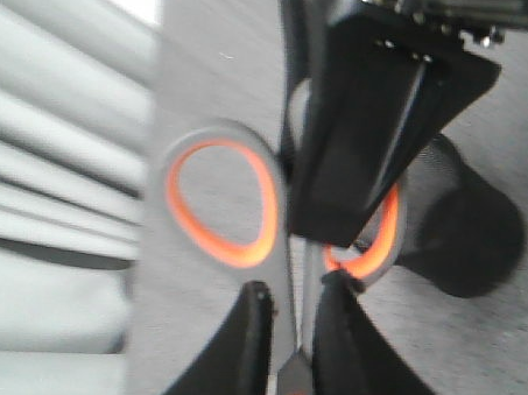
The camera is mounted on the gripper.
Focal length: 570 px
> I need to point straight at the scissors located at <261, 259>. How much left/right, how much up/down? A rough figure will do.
You'd go 7mm to the left and 0mm up.
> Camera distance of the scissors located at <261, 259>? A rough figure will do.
The scissors located at <261, 259> sits about 139mm away.
